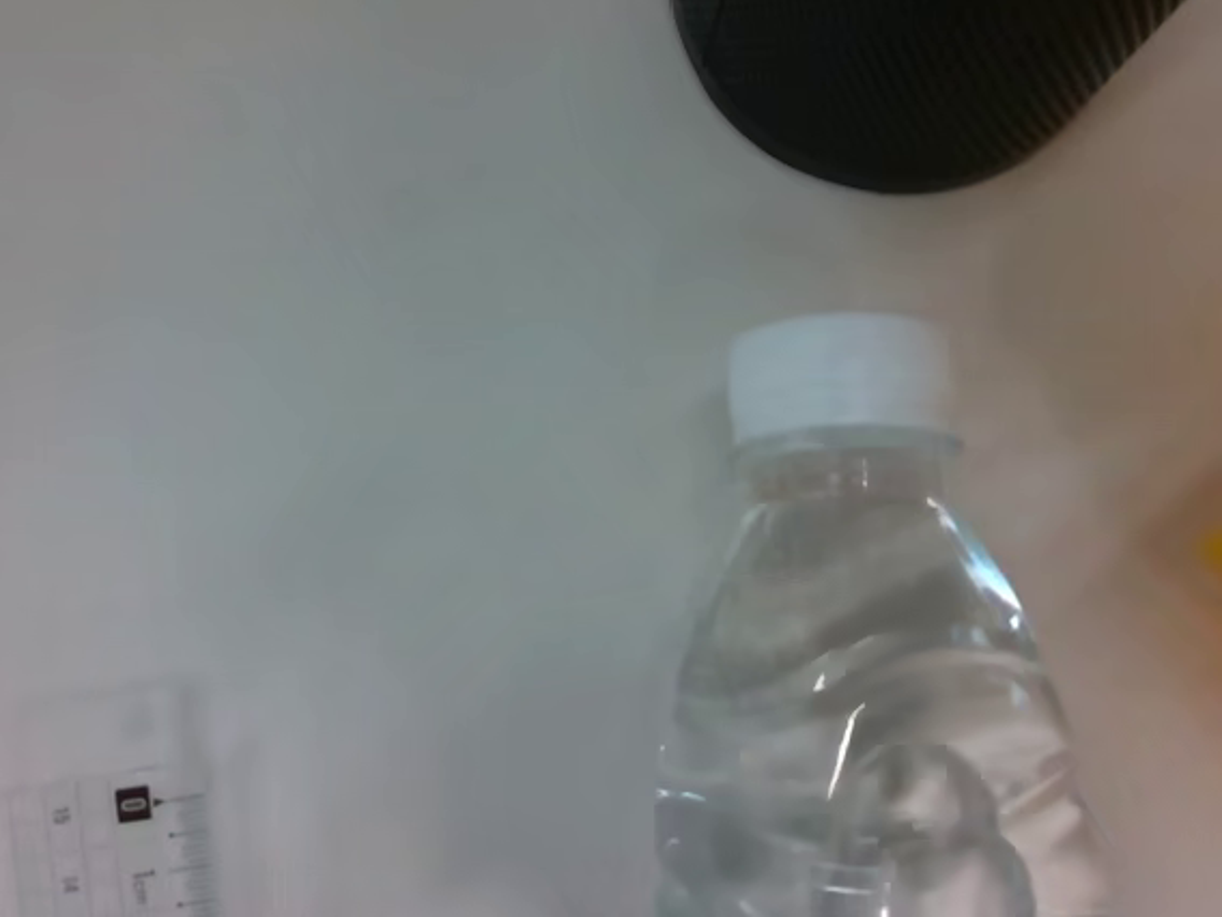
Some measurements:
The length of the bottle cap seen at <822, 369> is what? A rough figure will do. About 36 mm, I think.
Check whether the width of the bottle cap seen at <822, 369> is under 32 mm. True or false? true
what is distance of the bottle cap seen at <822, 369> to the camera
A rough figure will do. Somewhere near 214 mm.
